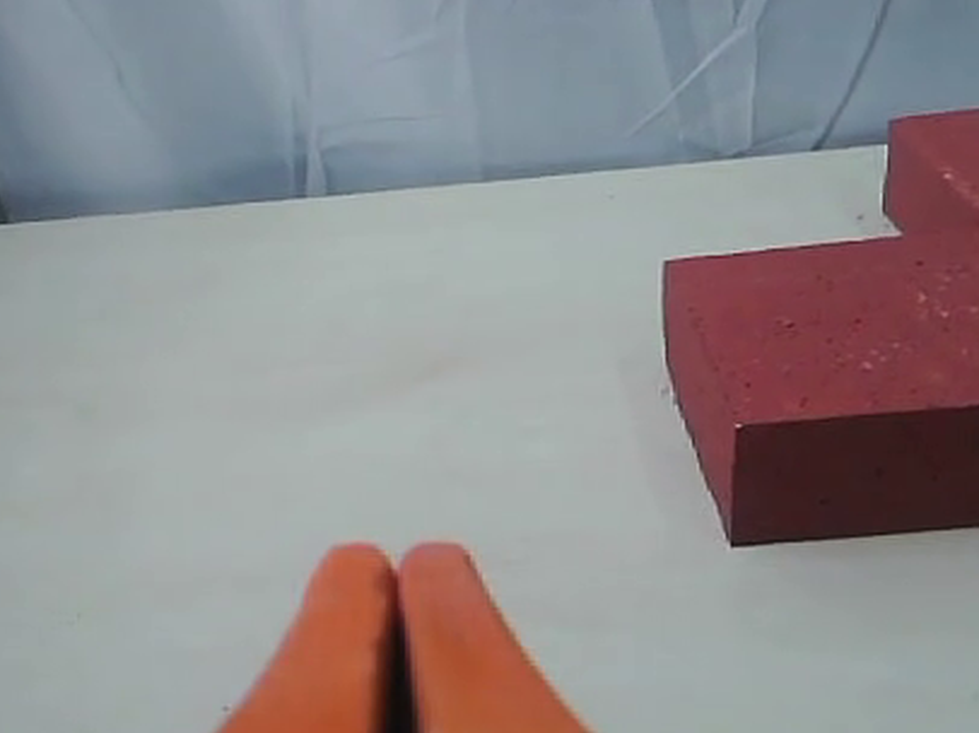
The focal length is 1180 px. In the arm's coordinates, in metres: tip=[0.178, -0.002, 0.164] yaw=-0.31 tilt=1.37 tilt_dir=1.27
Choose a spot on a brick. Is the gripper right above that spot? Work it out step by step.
Brick: at (951, 377)
Going straight down, the gripper lands: below the picture
Offset right in the picture ~ 0.175 m
Offset up in the picture ~ 0.237 m
Picture right, in the arm's axes = (cos(yaw), sin(yaw)) = (cos(-0.31), sin(-0.31)) = (0.952, -0.305)
Picture up, in the arm's axes = (-sin(yaw), cos(yaw)) = (0.305, 0.952)
Move = offset right * picture right + offset up * picture up = 0.175 * (0.952, -0.305) + 0.237 * (0.305, 0.952) = (0.239, 0.172) m
New position = tip + move = (0.178, -0.002) + (0.239, 0.172) = (0.417, 0.170) m
Distance to move = sqrt(0.239**2 + 0.172**2) = 0.294 m
Lined up (within 0.02 m)? 0.294 >= 0.02, so no
